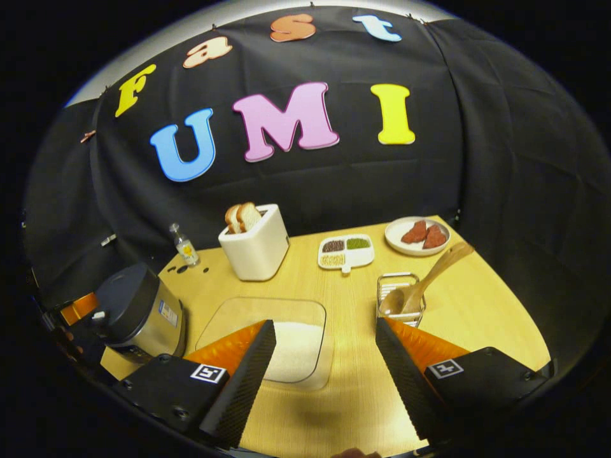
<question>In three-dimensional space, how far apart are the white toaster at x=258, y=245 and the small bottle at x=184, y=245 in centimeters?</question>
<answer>37.3cm</answer>
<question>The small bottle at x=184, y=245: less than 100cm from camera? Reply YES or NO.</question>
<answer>YES</answer>
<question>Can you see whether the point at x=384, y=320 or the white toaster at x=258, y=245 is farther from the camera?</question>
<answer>the white toaster at x=258, y=245</answer>
